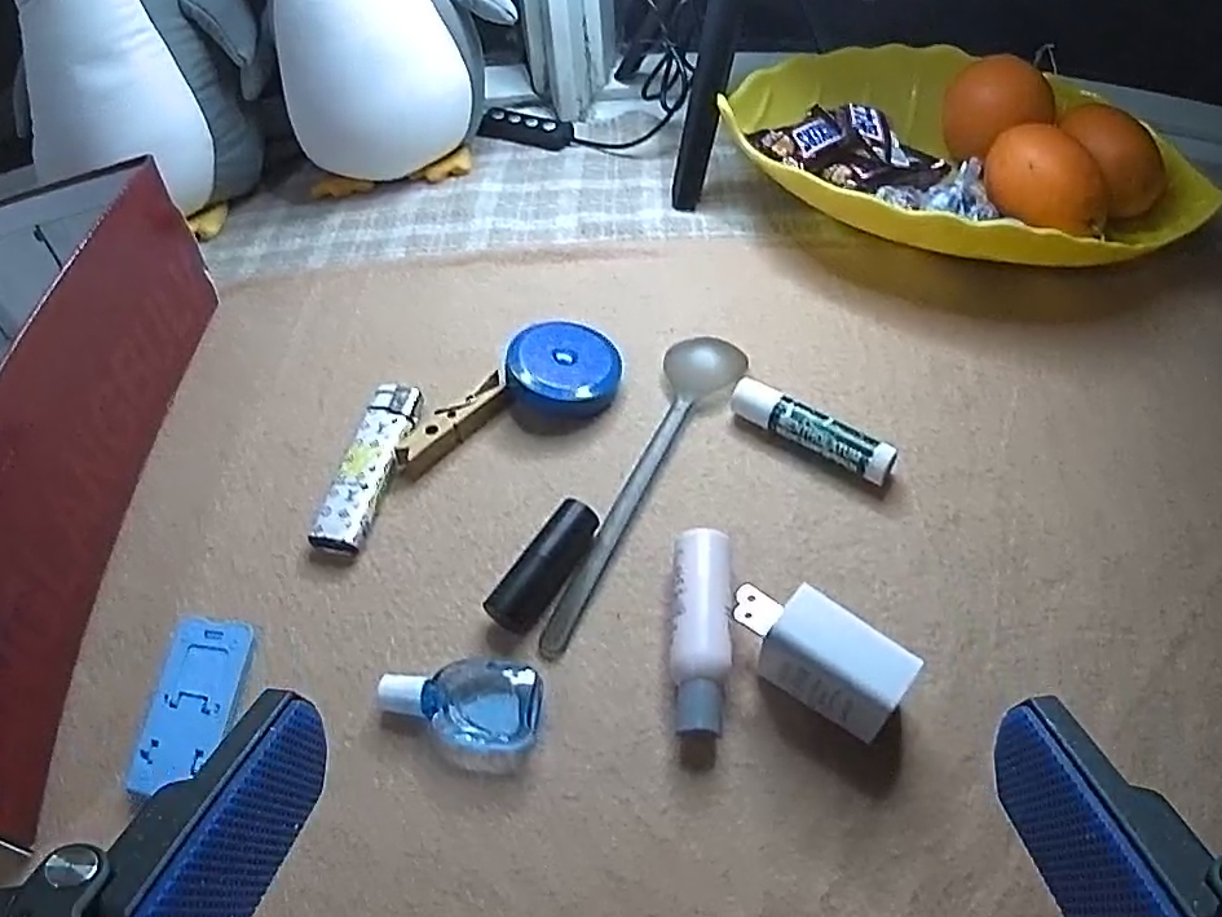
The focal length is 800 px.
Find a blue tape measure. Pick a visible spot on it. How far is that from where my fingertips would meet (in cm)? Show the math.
Where the fingertips would meet: at (662, 689), depth: about 12.9 cm
Blue tape measure: at (556, 366), depth: about 33.0 cm
Ahead = object depth - fingertip depth = 33.0 - 12.9 = 20.1 cm
Right of the fingertips: about -4.3 cm
Down from the fingertips: about -7.9 cm
Straight-line distance = sqrt(ahead^2 + right^2 + down^2) = sqrt(20.1^2 + (-4.3)^2 + (-7.9)^2) = 22.0 cm
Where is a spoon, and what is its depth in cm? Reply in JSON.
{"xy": [700, 366], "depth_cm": 34.4}
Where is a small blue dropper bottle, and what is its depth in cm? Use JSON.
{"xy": [484, 710], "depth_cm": 25.2}
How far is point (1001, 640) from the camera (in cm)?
26.6
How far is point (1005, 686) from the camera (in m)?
0.255
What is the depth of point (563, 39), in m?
0.455
